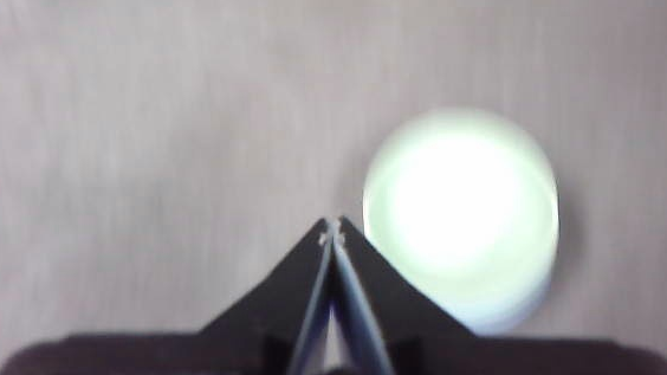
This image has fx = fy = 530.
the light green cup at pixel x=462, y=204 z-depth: 443 mm
